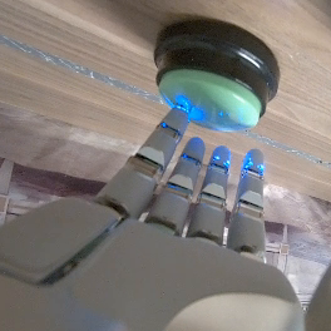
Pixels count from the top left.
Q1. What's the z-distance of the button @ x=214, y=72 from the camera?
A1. 14.8 centimetres.

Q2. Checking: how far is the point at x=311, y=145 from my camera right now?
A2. 30.4 centimetres.

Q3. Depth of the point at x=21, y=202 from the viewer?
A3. 46.2 centimetres.

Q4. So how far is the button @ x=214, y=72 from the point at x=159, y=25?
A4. 4.8 centimetres.

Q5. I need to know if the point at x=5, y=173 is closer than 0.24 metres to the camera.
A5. No.

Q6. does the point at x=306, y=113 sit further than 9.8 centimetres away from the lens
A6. Yes.

